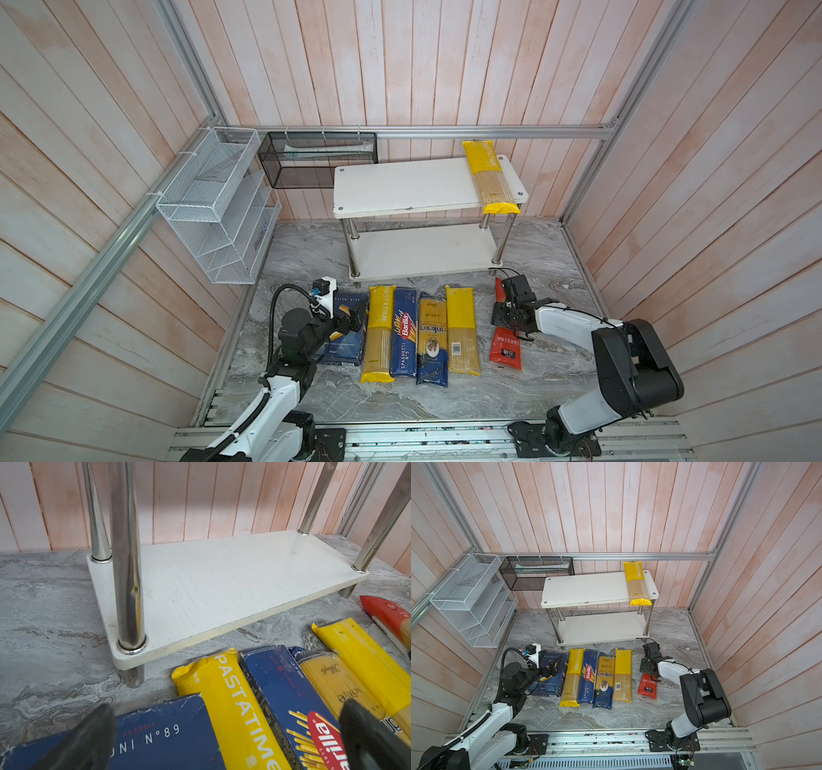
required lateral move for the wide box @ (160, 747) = left
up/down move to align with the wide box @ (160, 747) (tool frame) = 10 centimeters down
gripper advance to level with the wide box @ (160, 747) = 4 centimeters
